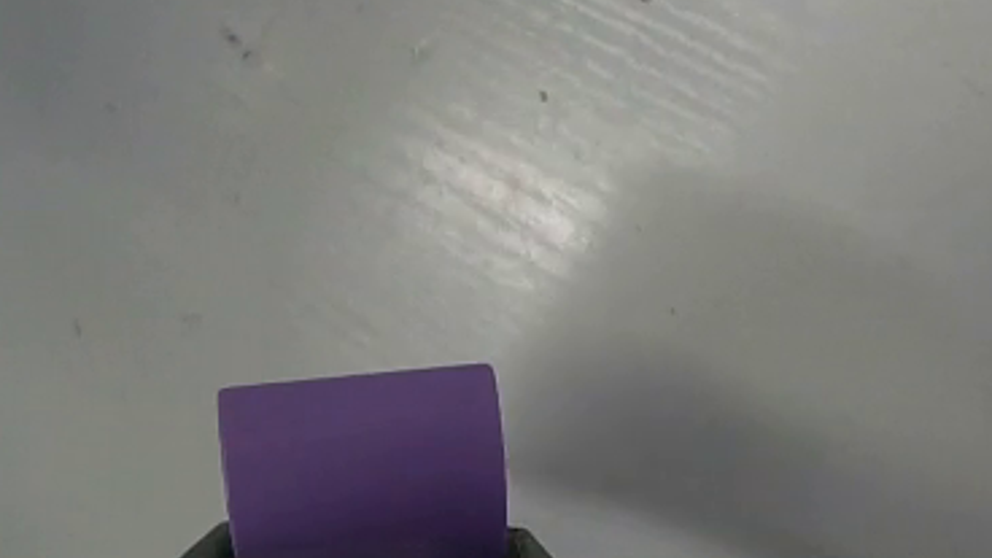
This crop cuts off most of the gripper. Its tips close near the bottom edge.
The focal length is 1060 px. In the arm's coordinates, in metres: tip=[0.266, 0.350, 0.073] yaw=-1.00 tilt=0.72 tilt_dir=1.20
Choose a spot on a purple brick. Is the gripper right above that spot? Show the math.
Purple brick: at (357, 467)
Spot straight below the gripper: (374, 551)
Offset right in the picture ≈ 0.008 m
Offset up in the picture ≈ 0.020 m
Picture right, in the arm's axes = (cos(yaw), sin(yaw)) = (cos(-1.00), sin(-1.00)) = (0.540, -0.841)
Picture up, in the arm's axes = (-sin(yaw), cos(yaw)) = (0.841, 0.540)
Move = offset right × picture right + offset up × picture up = 0.008 × (0.540, -0.841) + 0.020 × (0.841, 0.540) = (0.021, 0.004) m
New position = tip + move = (0.266, 0.350) + (0.021, 0.004) = (0.287, 0.354) m
Distance to move = √(0.021² + 0.004²) = 0.021 m
Lined up (within 0.02 m)? 0.021 ≥ 0.02, so no
